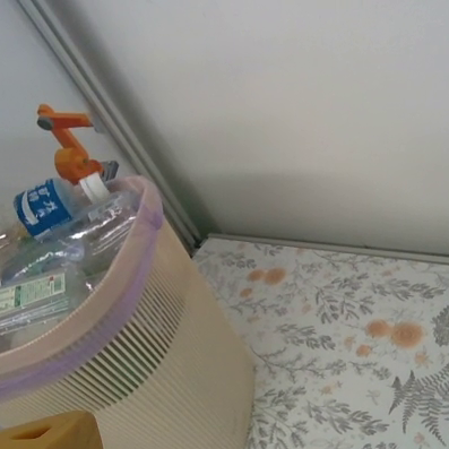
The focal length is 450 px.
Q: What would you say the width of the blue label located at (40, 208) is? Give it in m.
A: 0.045 m.
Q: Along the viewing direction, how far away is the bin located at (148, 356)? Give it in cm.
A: 41.1 cm.
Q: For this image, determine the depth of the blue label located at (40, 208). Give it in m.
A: 0.457 m.
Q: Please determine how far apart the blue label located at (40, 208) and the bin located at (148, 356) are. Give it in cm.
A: 19.7 cm.
